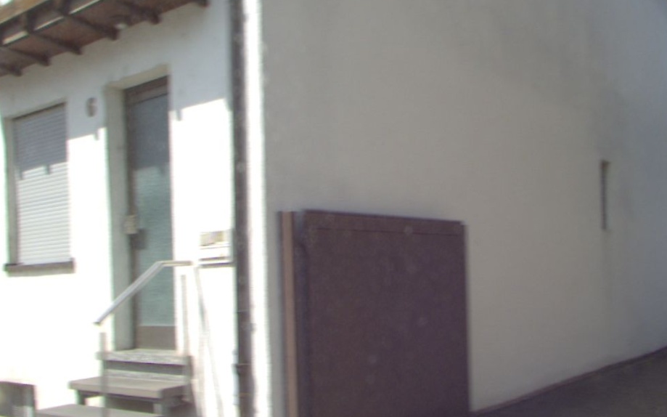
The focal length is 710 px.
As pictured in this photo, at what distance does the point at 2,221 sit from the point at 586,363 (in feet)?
24.7

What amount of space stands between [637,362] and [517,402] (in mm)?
4673

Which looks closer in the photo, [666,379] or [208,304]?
[208,304]

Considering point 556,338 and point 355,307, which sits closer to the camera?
point 355,307

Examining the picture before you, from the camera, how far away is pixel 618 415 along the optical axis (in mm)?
7184

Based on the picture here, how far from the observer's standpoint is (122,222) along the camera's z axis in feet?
20.0

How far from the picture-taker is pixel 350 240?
5424 millimetres

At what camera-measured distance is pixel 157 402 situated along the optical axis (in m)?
5.01

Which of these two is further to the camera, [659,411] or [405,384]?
[659,411]

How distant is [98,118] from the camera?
6.18 m

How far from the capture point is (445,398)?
6193 millimetres

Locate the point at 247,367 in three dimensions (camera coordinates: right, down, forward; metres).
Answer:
(-0.59, 1.05, 4.81)

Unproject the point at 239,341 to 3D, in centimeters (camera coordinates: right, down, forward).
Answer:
(-65, 88, 483)

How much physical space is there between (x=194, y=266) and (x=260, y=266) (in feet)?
2.08

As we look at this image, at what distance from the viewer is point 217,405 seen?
512 centimetres

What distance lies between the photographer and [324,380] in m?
5.09

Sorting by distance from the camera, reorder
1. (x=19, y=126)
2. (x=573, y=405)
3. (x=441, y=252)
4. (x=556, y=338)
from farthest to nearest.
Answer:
(x=556, y=338) → (x=573, y=405) → (x=19, y=126) → (x=441, y=252)

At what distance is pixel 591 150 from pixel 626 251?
221cm

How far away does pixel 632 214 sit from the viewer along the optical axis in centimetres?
1187

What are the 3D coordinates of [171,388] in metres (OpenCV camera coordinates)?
(-1.18, 1.25, 5.10)

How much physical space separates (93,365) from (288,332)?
2.18 m

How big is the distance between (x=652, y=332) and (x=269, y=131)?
10.3 metres

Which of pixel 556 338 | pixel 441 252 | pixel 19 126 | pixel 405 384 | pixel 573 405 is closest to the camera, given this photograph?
pixel 405 384
